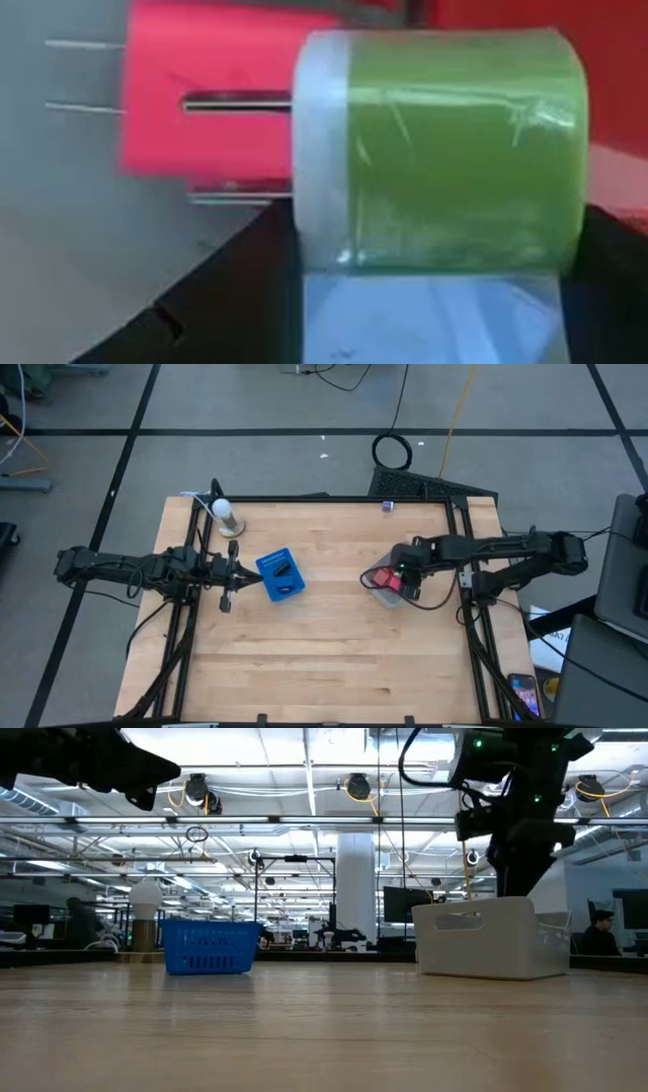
What is the distance between the green roll near <440, 146> and the spot at <247, 151>, measured point to point, in cm?

It's about 5.5 cm.

The spot at <89, 134> from the spot at <58, 39>, distance, in cm?

Roughly 2.2 cm.

Measure the spot at <262, 104> to the spot at <129, 142>, straight line. (Unit: cm)

About 2.4 cm, straight-line.

Which sits further from the lens, the green roll near <440, 146> or the spot at <262, 104>?

Farther: the spot at <262, 104>

What distance separates the spot at <503, 51> from the camera, in cm?

Its depth is about 9.7 cm.

